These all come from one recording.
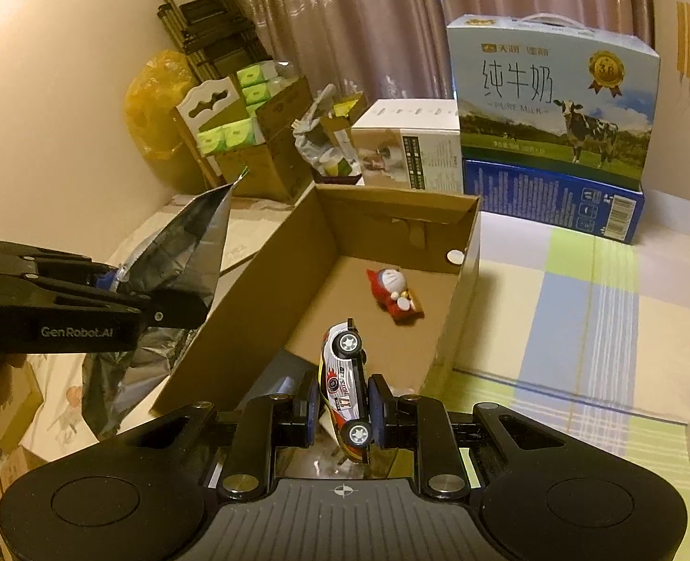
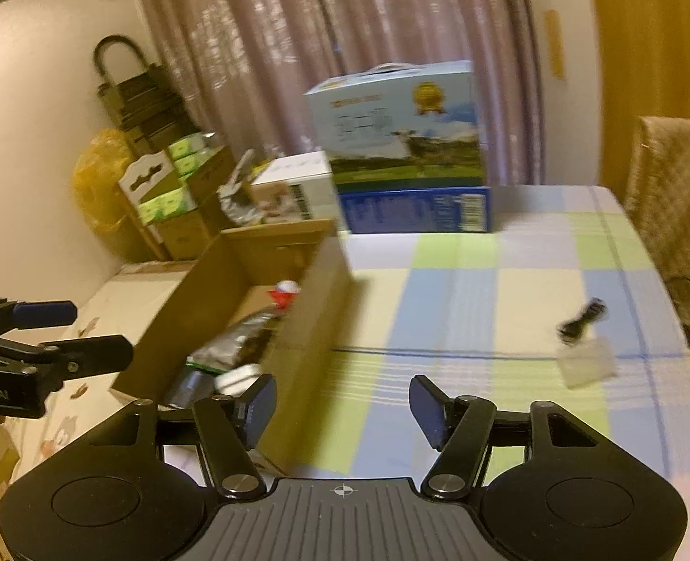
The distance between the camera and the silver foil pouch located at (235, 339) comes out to 0.448 m.
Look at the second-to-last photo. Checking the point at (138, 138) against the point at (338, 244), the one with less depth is the point at (338, 244).
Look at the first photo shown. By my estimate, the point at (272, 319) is 0.411 m from the camera.
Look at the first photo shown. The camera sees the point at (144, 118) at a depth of 1.166 m.
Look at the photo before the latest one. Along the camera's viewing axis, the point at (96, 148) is 1.142 m out.
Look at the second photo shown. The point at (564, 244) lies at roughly 0.526 m from the camera.
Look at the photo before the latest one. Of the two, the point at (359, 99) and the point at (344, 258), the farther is the point at (359, 99).
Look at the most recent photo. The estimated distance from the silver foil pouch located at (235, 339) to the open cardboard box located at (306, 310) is 0.113 m.
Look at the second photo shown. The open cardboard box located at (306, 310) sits 0.416 m from the camera.
